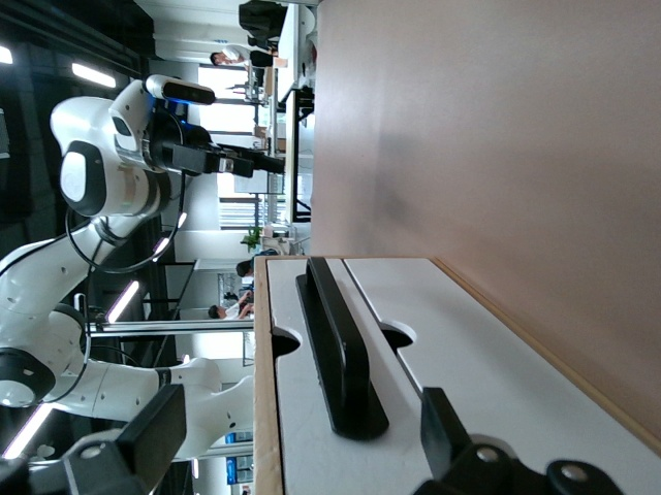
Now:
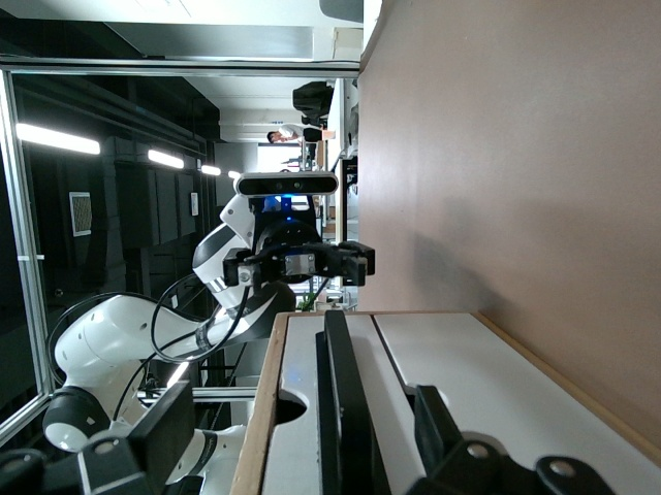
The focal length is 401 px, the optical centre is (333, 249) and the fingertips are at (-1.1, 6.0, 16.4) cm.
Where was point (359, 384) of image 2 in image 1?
[353, 323]
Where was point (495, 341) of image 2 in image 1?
[453, 287]
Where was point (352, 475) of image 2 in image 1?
[353, 393]
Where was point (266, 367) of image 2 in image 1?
[258, 307]
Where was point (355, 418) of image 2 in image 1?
[355, 350]
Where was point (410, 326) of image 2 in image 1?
[377, 270]
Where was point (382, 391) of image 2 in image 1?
[362, 327]
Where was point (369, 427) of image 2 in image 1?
[366, 357]
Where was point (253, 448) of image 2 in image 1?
[264, 375]
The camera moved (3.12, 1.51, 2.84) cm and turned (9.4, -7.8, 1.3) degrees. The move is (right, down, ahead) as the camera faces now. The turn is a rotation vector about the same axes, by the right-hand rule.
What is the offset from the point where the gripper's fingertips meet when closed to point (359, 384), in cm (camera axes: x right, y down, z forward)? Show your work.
In image 1: (353, 323)
Lens distortion: small
With the camera's turn undone = (353, 323) rotated by (-9.4, 7.8, -1.3) degrees = (413, 395)
Parallax in x = 413 - 359 = 54 px
Pixels from centre = 413 - 333 = 80 px
Depth = (focal length × move right - pixels from centre × move ahead) / parallax = (401 × 3.12 - 80 × 2.84) / 54 = (1251.12 - 227.2) / 54 = 1023.92 / 54 = 19.0 cm
Right of the camera = (x - centre x) × depth / focal length = (359 - 333) × 19.0 / 401 = 1.2 cm
Down from the camera = (y - centre y) × depth / focal length = (384 - 249) × 19.0 / 401 = 6.4 cm
Offset = (right, down, depth) - fingertips = (1.2, 6.4, 19.0) - (-1.1, 6.0, 16.4) = (2.3, 0.4, 2.6) cm
Between the fingers? no
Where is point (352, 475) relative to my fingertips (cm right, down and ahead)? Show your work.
In image 1: (353, 393)
Lens distortion: small
With the camera's turn undone = (353, 393) rotated by (-9.4, 7.8, -1.3) degrees = (417, 475)
Parallax in x = 417 - 352 = 65 px
Pixels from centre = 417 - 333 = 84 px
Depth = (focal length × move right - pixels from centre × move ahead) / parallax = (401 × 3.12 - 84 × 2.84) / 65 = (1251.12 - 238.56) / 65 = 1012.56 / 65 = 15.6 cm
Right of the camera ≈ 0.8 cm
Down from the camera ≈ 9.0 cm
Offset = (right, down, depth) - fingertips = (0.8, 9.0, 15.6) - (-1.1, 6.0, 16.4) = (1.9, 3.0, -0.8) cm
Between the fingers? no
